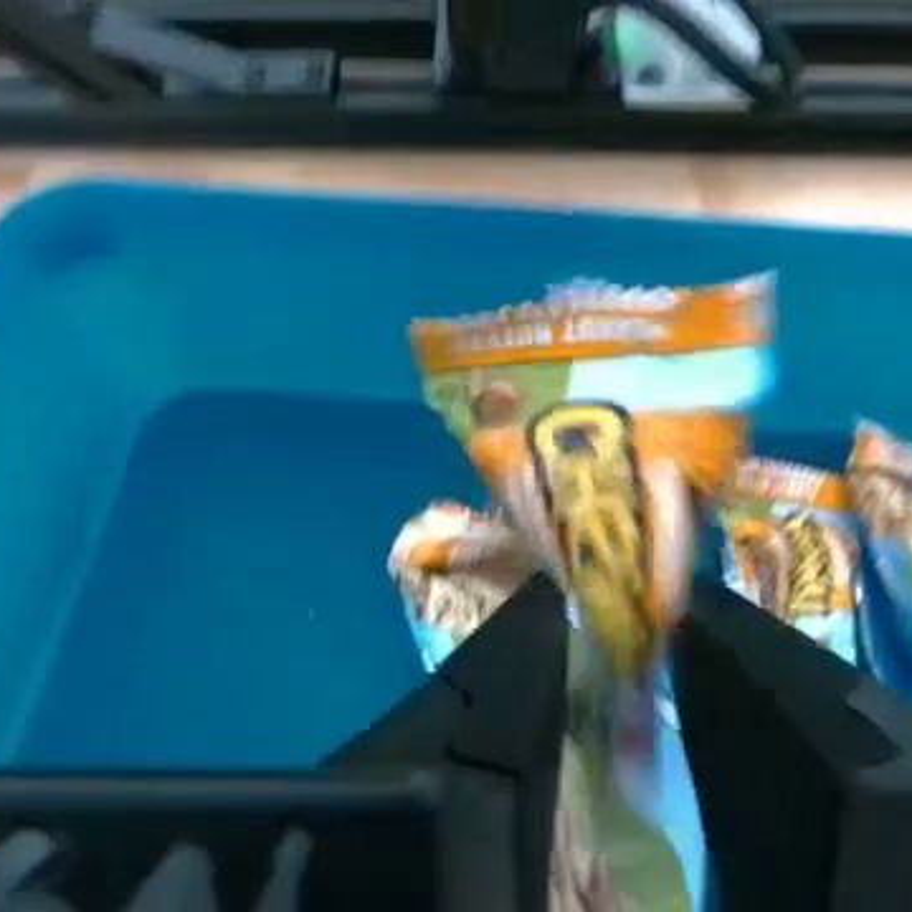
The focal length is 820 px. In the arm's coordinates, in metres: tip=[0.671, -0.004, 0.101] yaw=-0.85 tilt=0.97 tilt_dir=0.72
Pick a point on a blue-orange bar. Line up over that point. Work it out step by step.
Blue-orange bar: pixel (599, 518)
Where the gripper would land: (616, 599)
Offset right in the picture: about -0.002 m
Offset up in the picture: about 0.007 m
Picture right, in the arm's axes = (cos(yaw), sin(yaw)) = (cos(-0.85), sin(-0.85)) = (0.660, -0.751)
Picture up, in the arm's axes = (-sin(yaw), cos(yaw)) = (0.751, 0.660)
Move = offset right * picture right + offset up * picture up = -0.002 * (0.660, -0.751) + 0.007 * (0.751, 0.660) = (0.004, 0.006) m
Target = tip + move = (0.671, -0.004) + (0.004, 0.006) = (0.675, 0.002) m
Length of the move = sqrt(0.004^2 + 0.006^2) = 0.007 m
Lined up before the move (within 0.02 m)? 0.007 < 0.02, so yes
